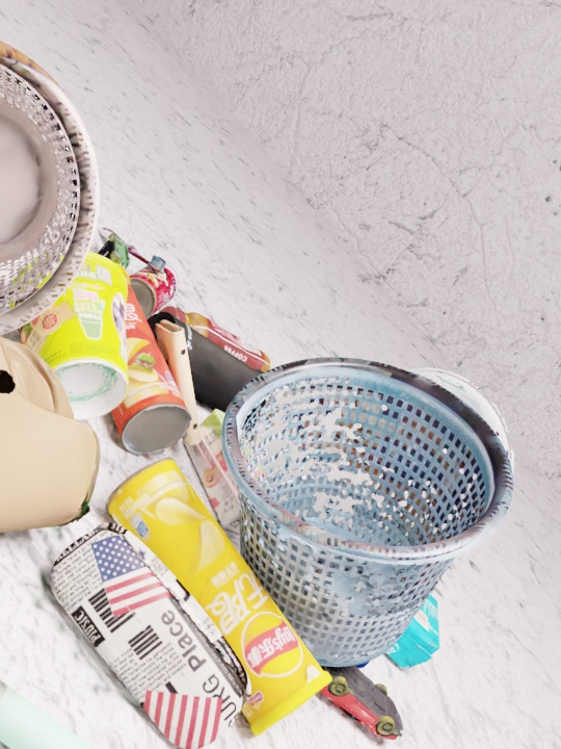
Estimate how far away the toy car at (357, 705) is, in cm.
84.2
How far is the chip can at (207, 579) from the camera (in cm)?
74.2
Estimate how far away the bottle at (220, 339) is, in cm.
117.8
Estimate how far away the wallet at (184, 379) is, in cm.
96.0
